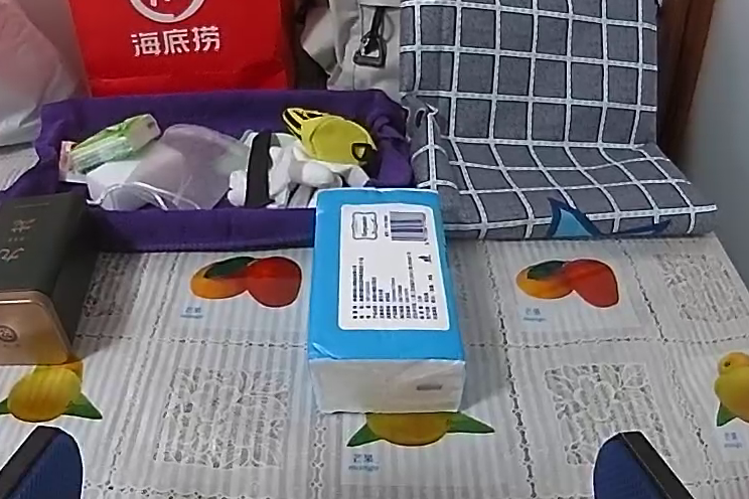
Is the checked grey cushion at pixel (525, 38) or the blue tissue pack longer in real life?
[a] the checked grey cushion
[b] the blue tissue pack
a
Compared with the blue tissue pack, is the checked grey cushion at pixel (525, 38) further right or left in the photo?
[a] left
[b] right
b
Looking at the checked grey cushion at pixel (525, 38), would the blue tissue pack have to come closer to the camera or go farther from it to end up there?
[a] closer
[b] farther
b
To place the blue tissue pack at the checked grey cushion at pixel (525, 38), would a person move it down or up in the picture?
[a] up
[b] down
a
